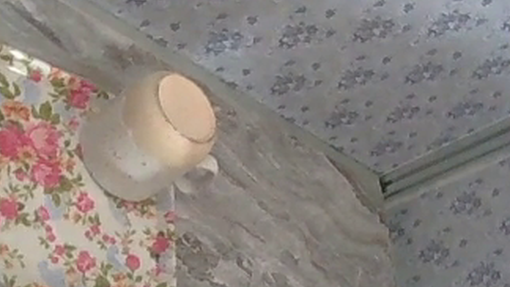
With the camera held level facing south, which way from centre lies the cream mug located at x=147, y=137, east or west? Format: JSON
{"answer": "east"}

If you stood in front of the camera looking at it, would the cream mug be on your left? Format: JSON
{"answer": "no"}

